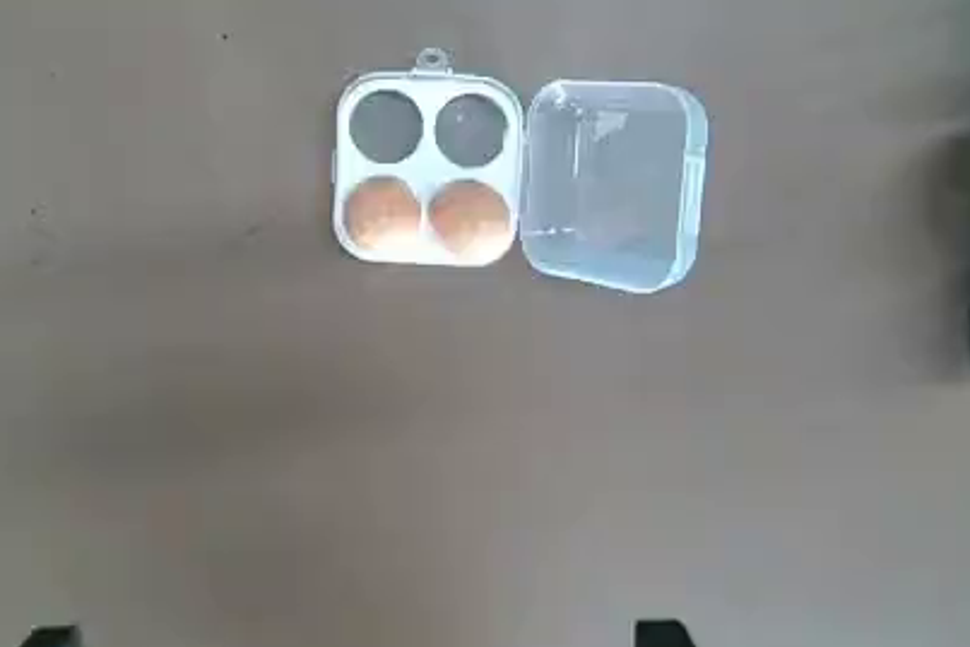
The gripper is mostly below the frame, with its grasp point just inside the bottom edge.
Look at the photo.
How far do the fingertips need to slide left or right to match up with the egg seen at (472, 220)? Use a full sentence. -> Lining my fingers up with the egg seen at (472, 220) takes a sideways move of 36 mm to the right.
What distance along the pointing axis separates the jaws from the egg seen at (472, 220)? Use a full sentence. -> Measured along the approach axis, the fingertips are short of the egg seen at (472, 220) by 350 mm.
